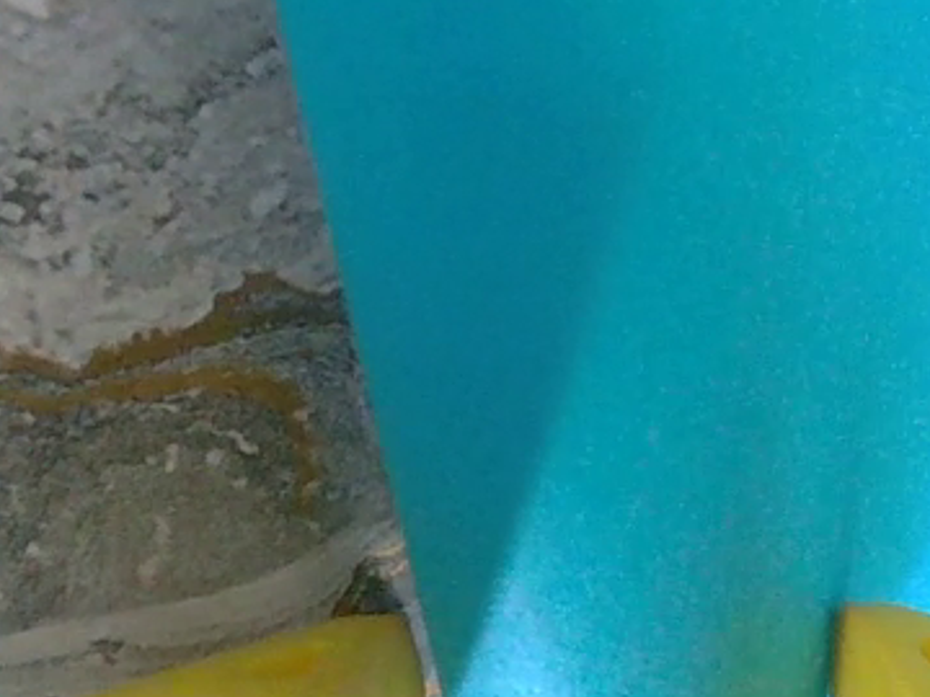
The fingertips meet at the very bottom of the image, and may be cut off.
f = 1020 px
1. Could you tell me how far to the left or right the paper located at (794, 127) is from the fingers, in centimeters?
1.3 centimetres right
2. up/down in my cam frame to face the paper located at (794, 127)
up
